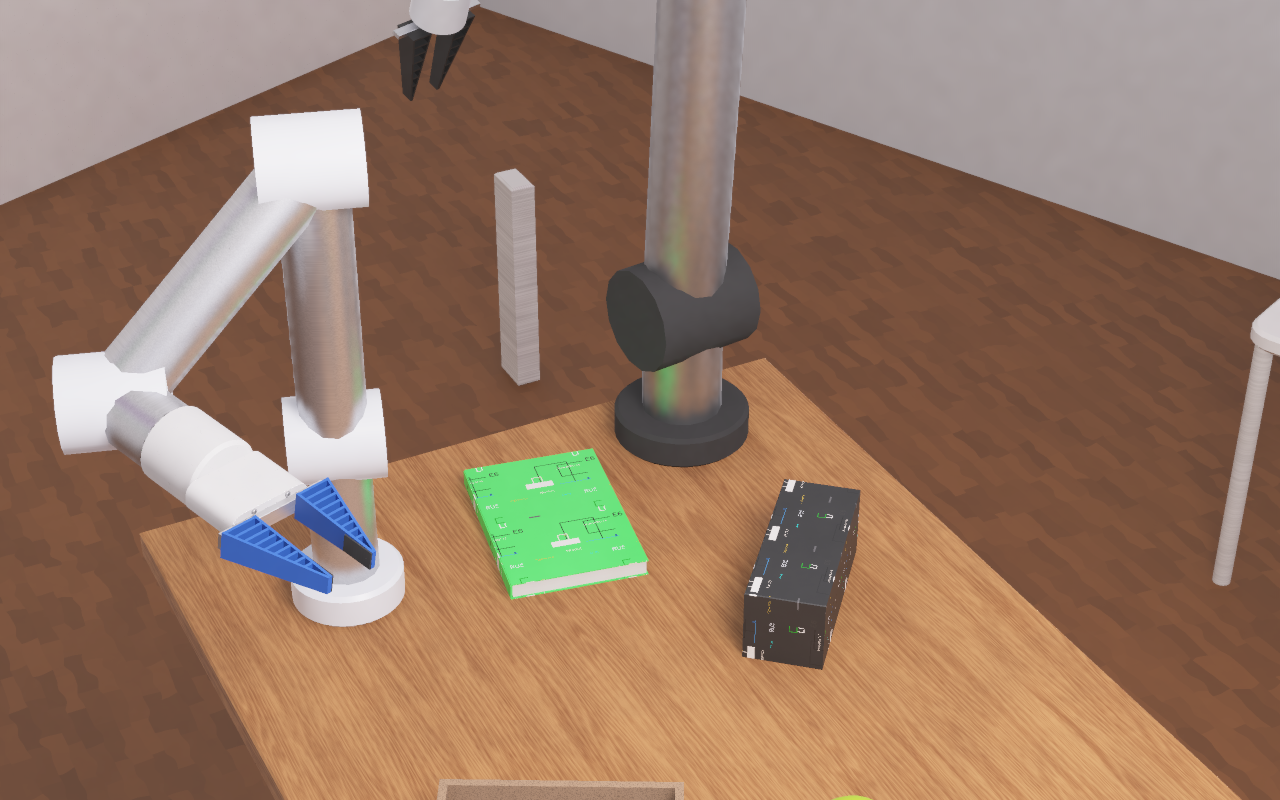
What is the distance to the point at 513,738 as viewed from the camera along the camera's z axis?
1853 millimetres

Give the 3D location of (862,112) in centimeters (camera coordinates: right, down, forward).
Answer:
(48.3, -62.4, 465.7)

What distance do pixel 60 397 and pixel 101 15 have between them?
9.651ft

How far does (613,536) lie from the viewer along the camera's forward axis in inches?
81.52

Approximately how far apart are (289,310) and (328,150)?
17.5 cm

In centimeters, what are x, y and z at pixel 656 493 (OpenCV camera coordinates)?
(1.7, 9.4, 216.0)

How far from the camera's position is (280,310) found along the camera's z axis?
405.9cm

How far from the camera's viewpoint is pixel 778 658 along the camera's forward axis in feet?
6.35

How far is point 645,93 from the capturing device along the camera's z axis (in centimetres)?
487.5

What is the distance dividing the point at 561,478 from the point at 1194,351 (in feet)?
6.89

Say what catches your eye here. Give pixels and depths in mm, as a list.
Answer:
- book (554, 523): 2088 mm

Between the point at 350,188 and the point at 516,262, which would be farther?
the point at 516,262

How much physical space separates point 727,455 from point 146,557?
59.1 cm

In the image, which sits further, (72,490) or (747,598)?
(72,490)

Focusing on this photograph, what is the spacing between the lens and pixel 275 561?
63.04 inches

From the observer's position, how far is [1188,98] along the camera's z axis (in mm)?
4121

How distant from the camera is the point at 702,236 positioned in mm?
2078

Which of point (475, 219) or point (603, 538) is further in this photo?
point (475, 219)
